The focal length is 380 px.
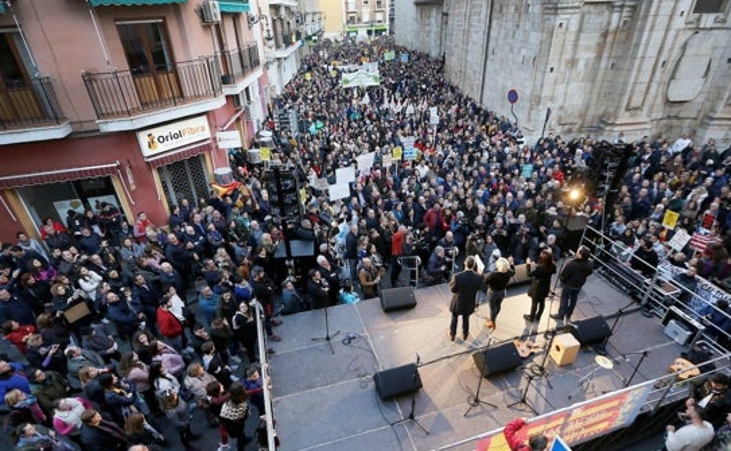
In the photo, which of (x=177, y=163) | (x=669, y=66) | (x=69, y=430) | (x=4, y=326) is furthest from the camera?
(x=669, y=66)

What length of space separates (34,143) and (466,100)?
76.6 ft

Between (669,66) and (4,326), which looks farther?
(669,66)

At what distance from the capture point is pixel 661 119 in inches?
749

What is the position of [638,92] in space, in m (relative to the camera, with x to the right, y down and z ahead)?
(12.95, -6.34, 17.82)

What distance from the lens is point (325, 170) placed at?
54.9 feet

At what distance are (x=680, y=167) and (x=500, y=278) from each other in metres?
12.2

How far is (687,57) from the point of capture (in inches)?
690

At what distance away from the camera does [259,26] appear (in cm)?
2380

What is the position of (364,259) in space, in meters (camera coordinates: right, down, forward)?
(-0.04, 0.83, 9.39)

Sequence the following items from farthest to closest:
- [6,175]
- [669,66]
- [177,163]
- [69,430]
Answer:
[669,66] > [177,163] > [6,175] > [69,430]

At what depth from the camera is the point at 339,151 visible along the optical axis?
16.8m

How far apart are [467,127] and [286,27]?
23.1 m

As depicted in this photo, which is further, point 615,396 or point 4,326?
point 4,326

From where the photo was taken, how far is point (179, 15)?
1181cm

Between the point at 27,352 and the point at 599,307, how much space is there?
1150 cm

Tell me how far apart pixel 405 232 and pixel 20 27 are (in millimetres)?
11193

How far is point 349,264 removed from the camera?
1063 cm

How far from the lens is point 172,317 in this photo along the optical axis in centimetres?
748

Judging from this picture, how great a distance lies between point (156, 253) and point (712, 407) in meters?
11.2

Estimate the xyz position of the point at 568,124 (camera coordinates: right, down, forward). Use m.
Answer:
(10.20, -5.09, 18.89)

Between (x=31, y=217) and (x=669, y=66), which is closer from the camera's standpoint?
(x=31, y=217)

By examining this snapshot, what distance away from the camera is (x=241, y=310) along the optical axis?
24.8 feet
